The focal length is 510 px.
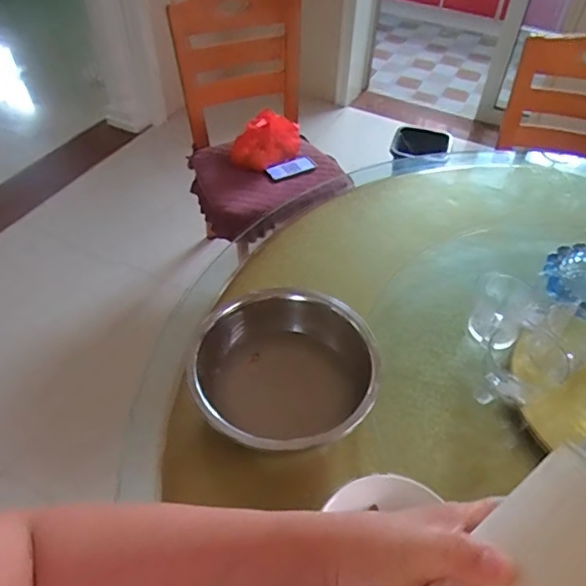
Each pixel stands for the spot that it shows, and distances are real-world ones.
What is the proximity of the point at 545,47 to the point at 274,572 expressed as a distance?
5.203 feet

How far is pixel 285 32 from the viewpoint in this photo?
1607mm

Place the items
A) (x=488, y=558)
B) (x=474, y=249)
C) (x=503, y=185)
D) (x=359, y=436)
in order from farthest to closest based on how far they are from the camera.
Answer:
(x=503, y=185)
(x=474, y=249)
(x=359, y=436)
(x=488, y=558)

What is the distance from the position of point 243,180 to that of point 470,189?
29.93 inches

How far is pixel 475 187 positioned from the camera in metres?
1.153

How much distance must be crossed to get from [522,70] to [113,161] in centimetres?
184.8

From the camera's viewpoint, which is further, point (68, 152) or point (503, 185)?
point (68, 152)

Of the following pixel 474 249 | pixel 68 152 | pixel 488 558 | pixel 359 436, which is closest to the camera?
pixel 488 558

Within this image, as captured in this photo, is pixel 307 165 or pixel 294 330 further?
pixel 307 165

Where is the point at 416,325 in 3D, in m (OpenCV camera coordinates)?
(0.217, 0.058, 0.899)

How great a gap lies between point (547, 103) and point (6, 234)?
203.8cm

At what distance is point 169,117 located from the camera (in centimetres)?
258.1

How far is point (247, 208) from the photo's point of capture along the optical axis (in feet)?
5.297

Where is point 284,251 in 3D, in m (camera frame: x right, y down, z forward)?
(-0.017, -0.078, 0.973)

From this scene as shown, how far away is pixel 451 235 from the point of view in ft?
3.361

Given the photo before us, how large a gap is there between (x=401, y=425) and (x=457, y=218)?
19.84 inches

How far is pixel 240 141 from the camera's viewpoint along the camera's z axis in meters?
1.615

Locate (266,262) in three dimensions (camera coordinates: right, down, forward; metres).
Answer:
(-0.049, -0.057, 0.960)

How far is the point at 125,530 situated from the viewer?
321mm

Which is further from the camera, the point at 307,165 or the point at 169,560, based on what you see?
the point at 307,165

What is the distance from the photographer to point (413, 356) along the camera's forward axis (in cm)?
83.4

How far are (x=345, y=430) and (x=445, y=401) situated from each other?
0.718 ft

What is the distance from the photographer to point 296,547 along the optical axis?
0.993 feet
